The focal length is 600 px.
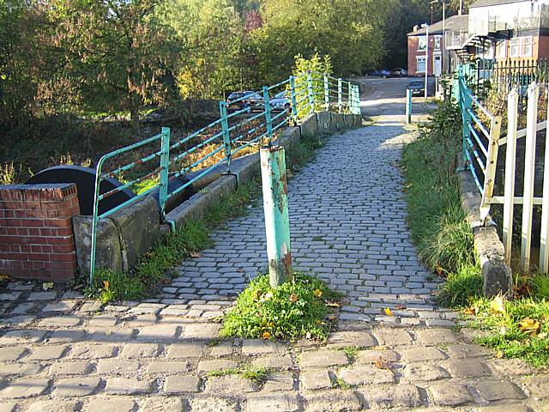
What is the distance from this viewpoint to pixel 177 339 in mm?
4086

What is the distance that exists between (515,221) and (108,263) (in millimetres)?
5343

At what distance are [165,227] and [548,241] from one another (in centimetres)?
364

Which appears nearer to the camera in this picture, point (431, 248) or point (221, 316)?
point (221, 316)

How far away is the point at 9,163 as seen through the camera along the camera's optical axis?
27.7 meters

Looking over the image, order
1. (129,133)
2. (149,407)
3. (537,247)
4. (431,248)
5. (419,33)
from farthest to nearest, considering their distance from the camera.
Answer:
1. (419,33)
2. (129,133)
3. (537,247)
4. (431,248)
5. (149,407)

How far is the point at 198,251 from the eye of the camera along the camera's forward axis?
6.27 m

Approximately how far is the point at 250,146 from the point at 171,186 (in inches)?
170

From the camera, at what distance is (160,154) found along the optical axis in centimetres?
621

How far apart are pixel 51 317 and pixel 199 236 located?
225 cm

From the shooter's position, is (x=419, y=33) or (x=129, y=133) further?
(x=419, y=33)

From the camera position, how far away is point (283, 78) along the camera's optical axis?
45812mm

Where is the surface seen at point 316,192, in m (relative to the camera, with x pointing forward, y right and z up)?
(9.08, 0.64, 0.20)

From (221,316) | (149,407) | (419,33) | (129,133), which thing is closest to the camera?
(149,407)

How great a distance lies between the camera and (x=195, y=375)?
142 inches

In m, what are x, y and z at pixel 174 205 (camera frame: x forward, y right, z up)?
(7.59, -1.27, 0.01)

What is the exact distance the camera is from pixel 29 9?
90.2 ft

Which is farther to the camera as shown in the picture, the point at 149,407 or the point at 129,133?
the point at 129,133

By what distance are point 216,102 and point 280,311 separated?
2917 cm

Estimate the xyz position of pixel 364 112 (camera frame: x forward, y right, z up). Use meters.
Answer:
(33.44, 5.01, 5.20)

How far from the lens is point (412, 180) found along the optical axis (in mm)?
9156

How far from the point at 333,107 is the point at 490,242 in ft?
50.6

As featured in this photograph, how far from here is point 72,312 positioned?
4.56m
